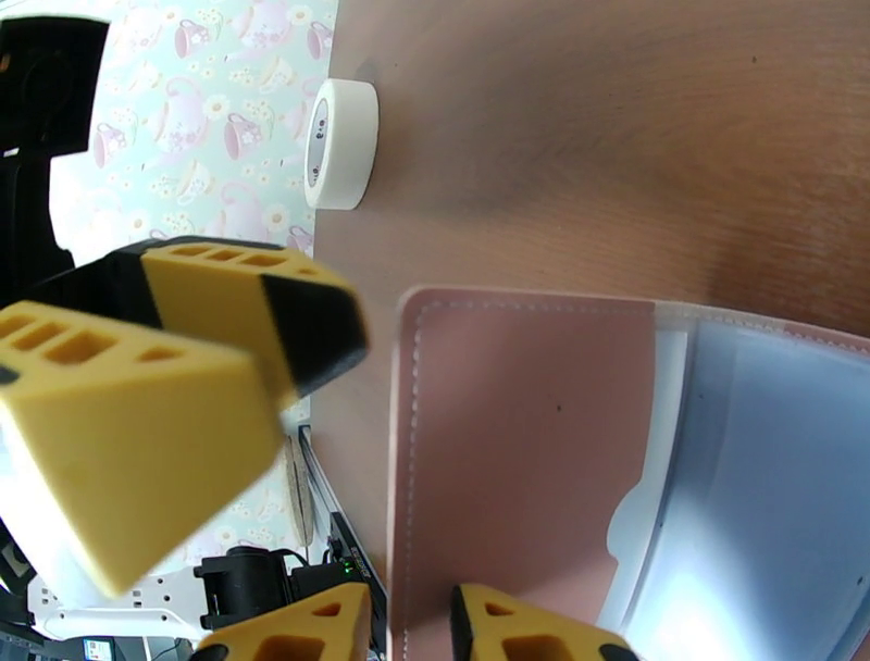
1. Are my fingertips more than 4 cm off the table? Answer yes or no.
yes
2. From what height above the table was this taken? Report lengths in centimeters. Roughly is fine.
The camera is at 11 cm.
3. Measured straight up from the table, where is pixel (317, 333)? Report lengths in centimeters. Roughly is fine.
It's 9 cm up.
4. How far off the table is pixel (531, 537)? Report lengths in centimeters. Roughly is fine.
It's 5 cm up.
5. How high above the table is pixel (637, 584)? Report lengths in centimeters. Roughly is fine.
Its height is 0 cm.
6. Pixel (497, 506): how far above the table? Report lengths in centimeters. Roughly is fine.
It's 6 cm up.
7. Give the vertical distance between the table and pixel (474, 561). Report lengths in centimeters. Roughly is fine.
Its height is 6 cm.
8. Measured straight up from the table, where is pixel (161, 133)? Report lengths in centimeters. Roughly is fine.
Its height is 21 cm.
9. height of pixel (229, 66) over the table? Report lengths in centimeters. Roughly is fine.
Its height is 13 cm.
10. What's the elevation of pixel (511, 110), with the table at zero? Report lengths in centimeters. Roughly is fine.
Its height is 0 cm.
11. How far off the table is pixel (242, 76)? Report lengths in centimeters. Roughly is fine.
It's 11 cm up.
